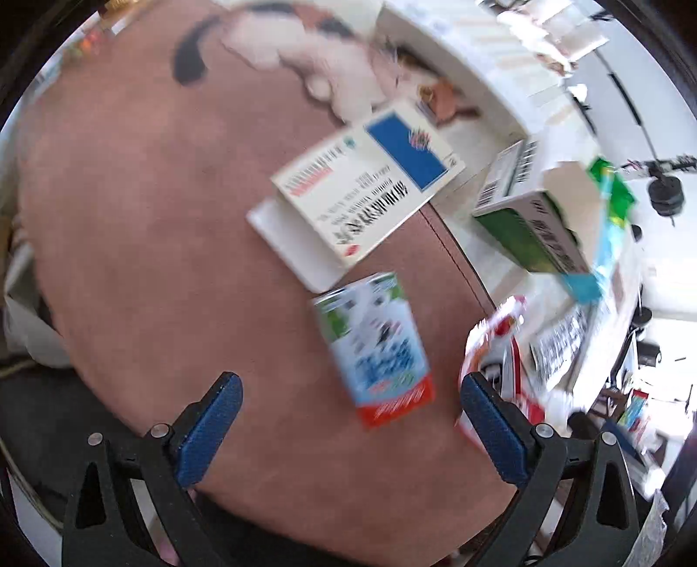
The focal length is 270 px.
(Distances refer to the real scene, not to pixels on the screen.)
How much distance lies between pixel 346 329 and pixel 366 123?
0.139 metres

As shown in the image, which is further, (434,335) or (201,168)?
(434,335)

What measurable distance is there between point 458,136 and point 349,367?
0.706ft

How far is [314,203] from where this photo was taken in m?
0.155

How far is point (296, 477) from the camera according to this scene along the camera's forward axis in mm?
182

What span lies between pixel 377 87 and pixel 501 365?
252mm

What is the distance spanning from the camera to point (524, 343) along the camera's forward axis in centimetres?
22.4

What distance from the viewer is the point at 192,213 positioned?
0.160m

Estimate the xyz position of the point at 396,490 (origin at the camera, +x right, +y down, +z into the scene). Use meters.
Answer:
(0.046, 0.187, 0.201)

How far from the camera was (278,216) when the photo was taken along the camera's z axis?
0.171 m

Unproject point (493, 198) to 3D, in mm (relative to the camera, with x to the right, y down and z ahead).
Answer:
(110, -70, 174)

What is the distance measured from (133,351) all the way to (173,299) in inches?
2.26

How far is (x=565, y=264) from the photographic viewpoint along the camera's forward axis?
0.515 feet

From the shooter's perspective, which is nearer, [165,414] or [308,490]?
[165,414]

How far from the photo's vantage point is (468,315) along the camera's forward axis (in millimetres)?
205

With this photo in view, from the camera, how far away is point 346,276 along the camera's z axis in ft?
0.595

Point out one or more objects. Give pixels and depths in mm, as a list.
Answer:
- table (130,217): 148 mm
- blue-and-white milk carton (374,344): 165 mm

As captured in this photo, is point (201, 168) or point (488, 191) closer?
point (201, 168)
